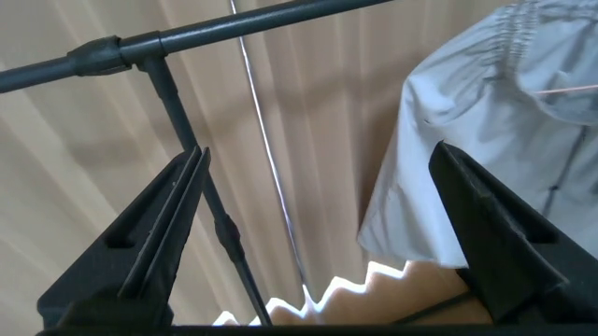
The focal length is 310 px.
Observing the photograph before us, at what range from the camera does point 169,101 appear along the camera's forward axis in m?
0.331

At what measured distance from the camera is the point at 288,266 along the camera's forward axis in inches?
34.13

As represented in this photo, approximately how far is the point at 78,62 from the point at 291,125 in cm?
39.4

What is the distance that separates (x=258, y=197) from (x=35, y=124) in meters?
0.413

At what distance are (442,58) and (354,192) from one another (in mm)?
482

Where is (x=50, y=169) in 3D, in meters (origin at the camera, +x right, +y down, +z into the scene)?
(-0.434, 0.001, 0.535)

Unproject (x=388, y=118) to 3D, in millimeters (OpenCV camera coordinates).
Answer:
(207, -113, 676)

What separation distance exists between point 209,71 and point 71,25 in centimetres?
19.3

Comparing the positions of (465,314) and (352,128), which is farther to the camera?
(465,314)

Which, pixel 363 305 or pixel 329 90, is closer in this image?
pixel 329 90

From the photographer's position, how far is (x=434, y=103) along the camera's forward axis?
0.373 meters

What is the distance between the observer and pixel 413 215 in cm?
48.5

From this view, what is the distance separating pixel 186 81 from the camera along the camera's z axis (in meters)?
0.512

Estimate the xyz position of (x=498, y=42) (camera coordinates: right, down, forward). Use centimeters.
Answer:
(21.3, -13.2, 31.5)

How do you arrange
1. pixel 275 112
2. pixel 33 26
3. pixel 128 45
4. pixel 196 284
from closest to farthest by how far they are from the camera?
pixel 128 45, pixel 33 26, pixel 275 112, pixel 196 284

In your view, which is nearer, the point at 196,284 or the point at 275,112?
the point at 275,112

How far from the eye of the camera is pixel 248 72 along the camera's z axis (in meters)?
0.514

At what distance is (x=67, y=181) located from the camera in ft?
1.830

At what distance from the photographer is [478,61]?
0.333 m

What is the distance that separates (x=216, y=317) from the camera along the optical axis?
38.22 inches

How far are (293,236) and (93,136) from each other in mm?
505

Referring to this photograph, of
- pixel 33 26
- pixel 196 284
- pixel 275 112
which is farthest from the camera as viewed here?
pixel 196 284

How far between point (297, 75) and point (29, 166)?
501mm
